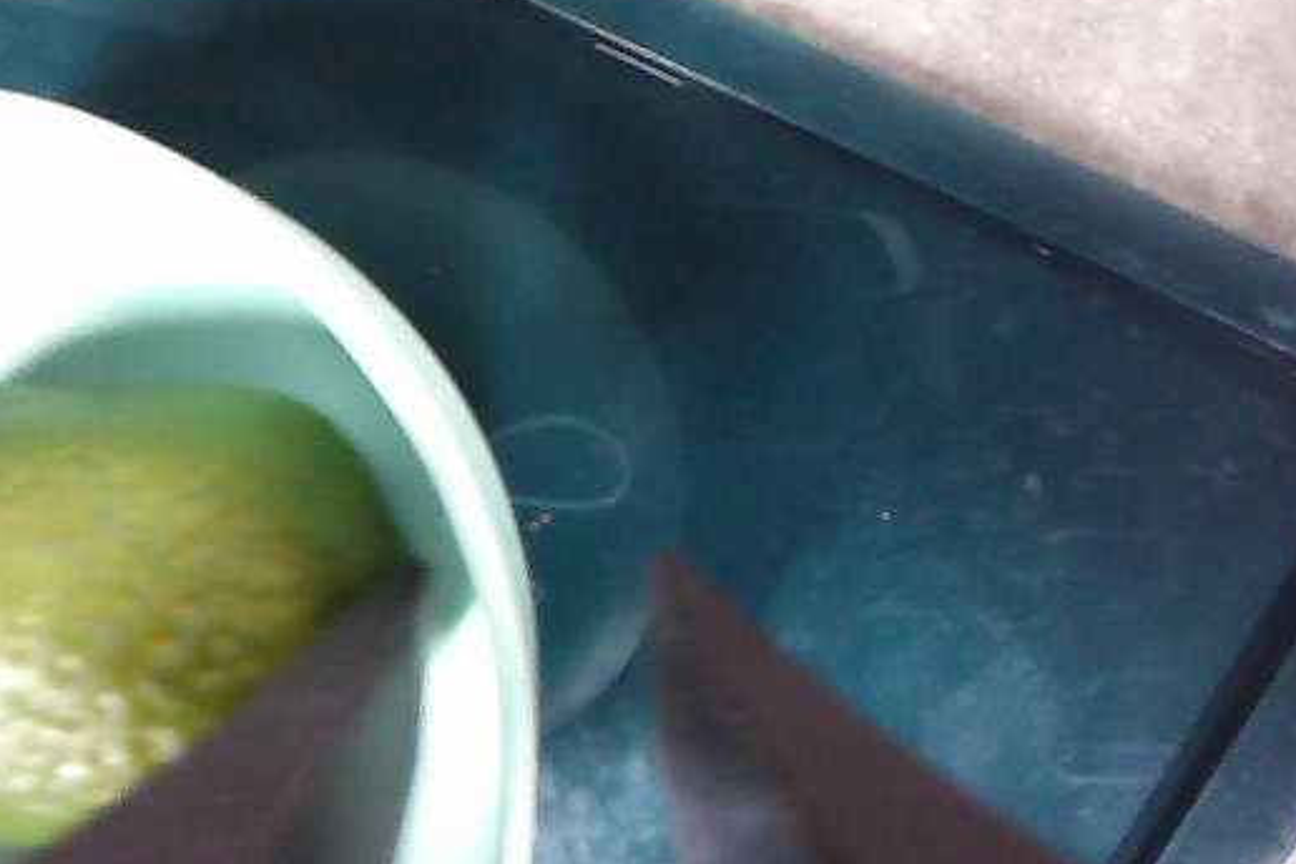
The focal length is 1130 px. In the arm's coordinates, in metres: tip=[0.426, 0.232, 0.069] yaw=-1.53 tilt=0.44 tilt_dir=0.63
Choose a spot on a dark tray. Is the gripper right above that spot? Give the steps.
Dark tray: at (970, 410)
Going straight down, the gripper lands at: (544, 592)
Offset right in the image ≈ 0.047 m
Offset up in the image ≈ 0.019 m
Image right, in the arm's axes = (cos(yaw), sin(yaw)) = (cos(-1.53), sin(-1.53)) = (0.041, -0.999)
Image up, in the arm's axes = (-sin(yaw), cos(yaw)) = (0.999, 0.041)
Move = offset right × image right + offset up × image up = 0.047 × (0.041, -0.999) + 0.019 × (0.999, 0.041) = (0.021, -0.046) m
Goal = tip + move = (0.426, 0.232) + (0.021, -0.046) = (0.447, 0.186) m
Distance to move = √(0.021² + (-0.046)²) = 0.051 m
Lined up (within 0.02 m)? 0.051 ≥ 0.02, so no
